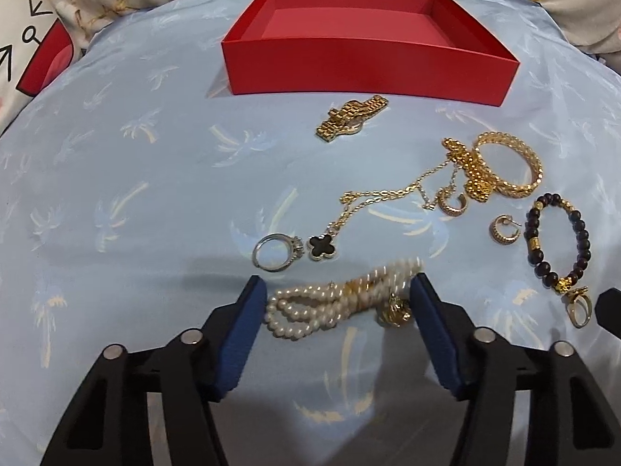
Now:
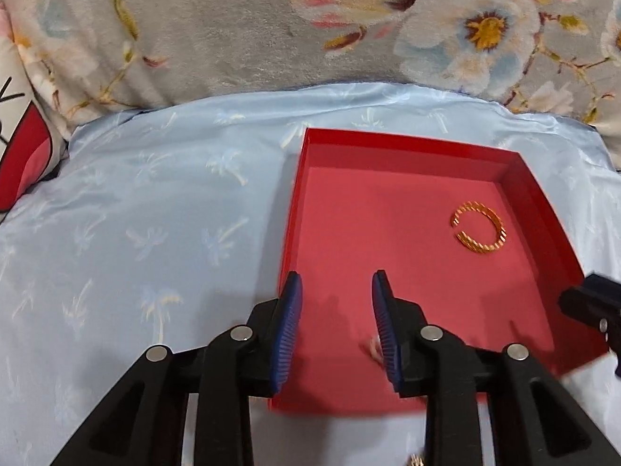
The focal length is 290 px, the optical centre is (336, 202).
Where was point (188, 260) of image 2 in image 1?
[185, 52]
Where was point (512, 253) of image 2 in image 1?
[433, 39]
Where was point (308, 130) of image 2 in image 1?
out of view
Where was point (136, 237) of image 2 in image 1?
[149, 55]
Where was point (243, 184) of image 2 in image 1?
[228, 19]
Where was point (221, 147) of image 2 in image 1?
[213, 7]
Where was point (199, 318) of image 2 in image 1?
[188, 69]
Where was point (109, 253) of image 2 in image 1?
[127, 67]
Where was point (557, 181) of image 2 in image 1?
[486, 17]
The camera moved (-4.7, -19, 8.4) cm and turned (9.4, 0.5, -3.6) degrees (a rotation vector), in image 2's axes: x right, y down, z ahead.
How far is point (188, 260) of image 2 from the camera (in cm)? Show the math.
Same point in image 1: (185, 52)
Lens distortion: too large to triangulate
Depth by eye ≈ 21.8 cm
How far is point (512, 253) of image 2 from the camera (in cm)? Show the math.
Same point in image 1: (433, 39)
Lens distortion: too large to triangulate
Depth by eye ≈ 24.5 cm
